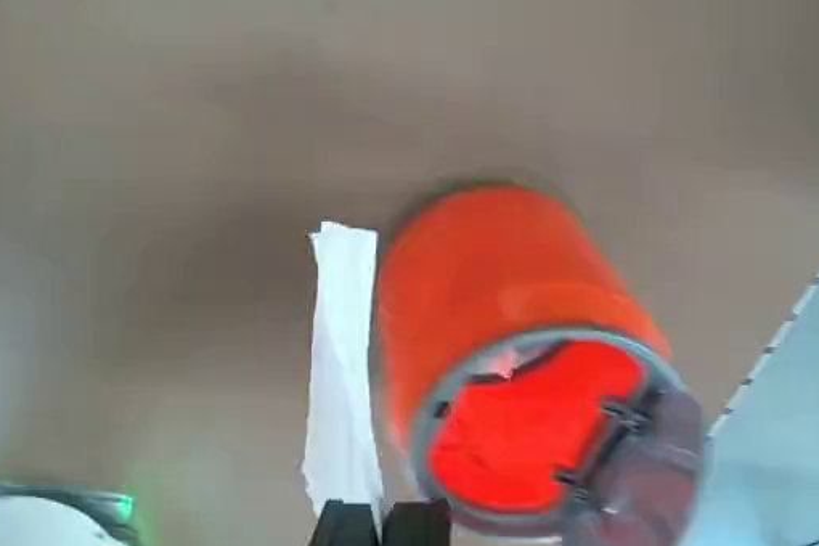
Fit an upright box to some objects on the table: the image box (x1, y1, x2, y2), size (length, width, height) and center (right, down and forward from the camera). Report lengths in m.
1. orange trash can: [376, 185, 682, 536], [0.177, 0.159, 0.204], [0.063, 0.051, 0.439] m

